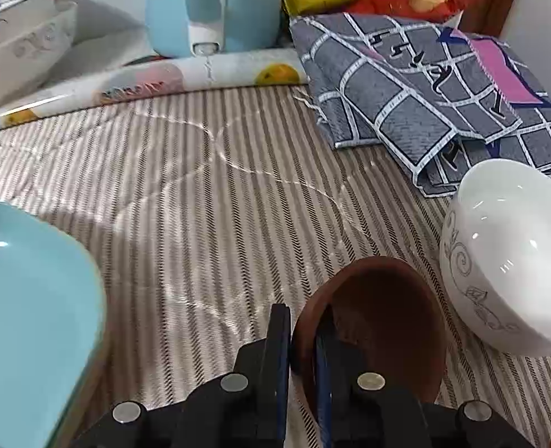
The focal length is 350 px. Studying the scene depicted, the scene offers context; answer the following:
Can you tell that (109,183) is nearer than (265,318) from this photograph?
No

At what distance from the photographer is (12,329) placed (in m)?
0.14

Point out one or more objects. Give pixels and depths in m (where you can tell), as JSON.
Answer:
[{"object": "fruit-print mat", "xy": [136, 89], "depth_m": 0.267}, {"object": "white bowl", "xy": [524, 258], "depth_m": 0.186}, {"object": "folded checked cloth", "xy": [423, 89]}, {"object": "small brown dish", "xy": [389, 314], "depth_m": 0.136}]

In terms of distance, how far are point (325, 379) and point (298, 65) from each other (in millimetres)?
272

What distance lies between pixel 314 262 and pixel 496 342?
4.43 inches

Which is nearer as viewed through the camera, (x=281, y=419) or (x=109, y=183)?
(x=281, y=419)

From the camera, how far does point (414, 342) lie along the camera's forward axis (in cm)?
13.1

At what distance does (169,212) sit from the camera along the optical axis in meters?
0.21

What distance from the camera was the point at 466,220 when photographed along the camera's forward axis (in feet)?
0.49

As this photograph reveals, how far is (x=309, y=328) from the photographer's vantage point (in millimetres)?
104

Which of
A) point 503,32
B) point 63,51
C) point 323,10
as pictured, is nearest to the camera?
point 63,51

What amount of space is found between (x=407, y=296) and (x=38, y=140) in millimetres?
308

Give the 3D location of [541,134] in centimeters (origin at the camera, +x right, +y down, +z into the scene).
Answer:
(25.7, -8.9, 25.6)

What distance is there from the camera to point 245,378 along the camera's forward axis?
8.1 cm

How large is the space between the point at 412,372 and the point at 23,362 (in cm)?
19.3

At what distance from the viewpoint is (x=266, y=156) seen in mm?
250

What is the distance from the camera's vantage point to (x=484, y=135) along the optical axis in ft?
0.79

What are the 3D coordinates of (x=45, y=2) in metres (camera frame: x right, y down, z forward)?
(-0.233, -0.218, 0.233)
